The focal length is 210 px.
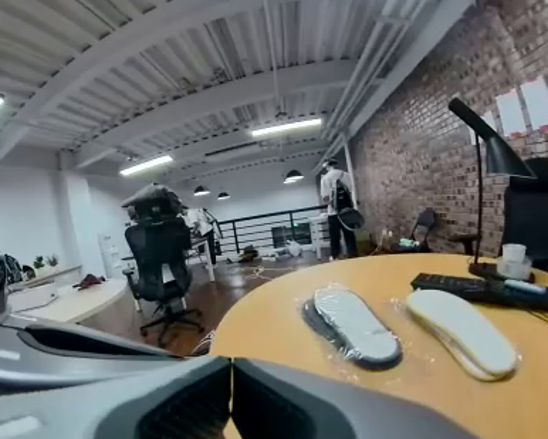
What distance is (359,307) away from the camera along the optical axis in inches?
16.35

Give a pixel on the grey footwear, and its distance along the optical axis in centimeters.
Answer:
(355, 324), 36.2 centimeters

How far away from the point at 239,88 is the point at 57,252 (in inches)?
161.27

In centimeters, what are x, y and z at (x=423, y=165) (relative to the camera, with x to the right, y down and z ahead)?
(180.8, -68.1, 242.3)

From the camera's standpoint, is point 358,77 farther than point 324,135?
No

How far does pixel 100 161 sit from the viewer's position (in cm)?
375.9

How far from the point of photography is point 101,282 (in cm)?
101.6

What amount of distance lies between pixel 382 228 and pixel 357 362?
3.934 m

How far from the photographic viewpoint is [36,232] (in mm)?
2229

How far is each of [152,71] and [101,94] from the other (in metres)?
0.780

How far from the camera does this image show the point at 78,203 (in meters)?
3.073

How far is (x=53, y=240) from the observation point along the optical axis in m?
2.551

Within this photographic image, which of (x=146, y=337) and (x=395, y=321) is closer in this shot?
(x=395, y=321)

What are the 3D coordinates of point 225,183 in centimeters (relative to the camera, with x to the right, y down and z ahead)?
(-122.3, -92.4, 538.8)

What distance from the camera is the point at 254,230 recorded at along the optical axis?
509.0 centimetres

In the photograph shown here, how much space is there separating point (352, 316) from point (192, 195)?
18.060ft

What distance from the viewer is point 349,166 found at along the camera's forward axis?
4.854m

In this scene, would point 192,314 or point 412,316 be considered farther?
point 192,314
